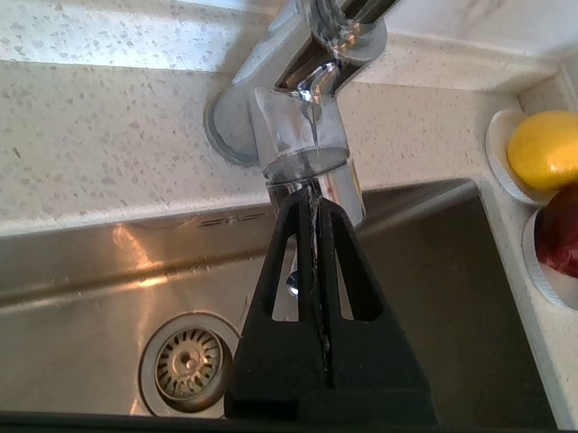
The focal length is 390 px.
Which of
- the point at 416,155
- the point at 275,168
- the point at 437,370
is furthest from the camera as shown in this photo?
the point at 437,370

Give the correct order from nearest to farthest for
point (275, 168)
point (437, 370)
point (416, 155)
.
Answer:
1. point (275, 168)
2. point (416, 155)
3. point (437, 370)

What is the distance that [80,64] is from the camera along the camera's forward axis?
21.4 cm

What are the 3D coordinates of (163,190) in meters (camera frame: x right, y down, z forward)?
(-0.071, -0.015, 0.219)

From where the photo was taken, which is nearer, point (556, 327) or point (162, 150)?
point (162, 150)

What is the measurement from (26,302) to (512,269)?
44.8cm

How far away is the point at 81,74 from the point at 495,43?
337 millimetres

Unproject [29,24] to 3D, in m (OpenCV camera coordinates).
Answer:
(-0.124, -0.092, 0.181)

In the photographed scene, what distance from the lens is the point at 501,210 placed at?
0.382 m

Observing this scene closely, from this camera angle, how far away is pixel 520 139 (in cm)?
38.2

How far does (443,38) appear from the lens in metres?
0.316

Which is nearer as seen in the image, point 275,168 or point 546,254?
point 275,168

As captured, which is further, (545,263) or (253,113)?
(545,263)

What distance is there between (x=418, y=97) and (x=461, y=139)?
0.202 ft

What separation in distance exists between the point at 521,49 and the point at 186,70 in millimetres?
321

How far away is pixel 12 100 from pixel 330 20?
0.162 metres

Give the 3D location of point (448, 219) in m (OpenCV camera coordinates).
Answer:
(0.169, 0.004, 0.421)

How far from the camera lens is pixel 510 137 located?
395mm

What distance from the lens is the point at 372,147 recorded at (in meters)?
0.321

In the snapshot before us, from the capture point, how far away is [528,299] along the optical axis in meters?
0.369

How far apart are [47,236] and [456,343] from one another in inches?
16.04

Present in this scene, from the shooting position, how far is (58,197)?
19.0 cm

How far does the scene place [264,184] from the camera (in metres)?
0.256
